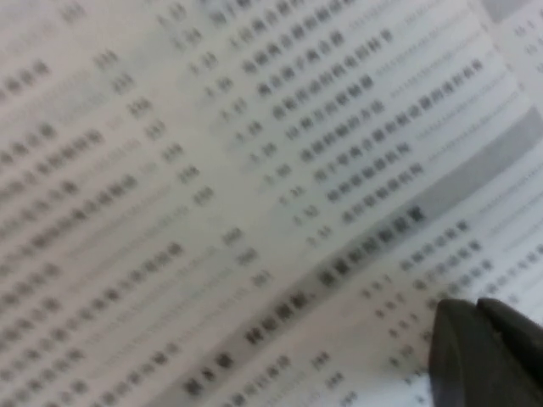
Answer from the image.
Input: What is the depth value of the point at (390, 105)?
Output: Around 145mm.
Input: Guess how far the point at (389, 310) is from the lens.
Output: About 145mm.
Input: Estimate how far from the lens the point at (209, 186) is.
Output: It's 138mm away.
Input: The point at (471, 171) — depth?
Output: It's about 149mm away.
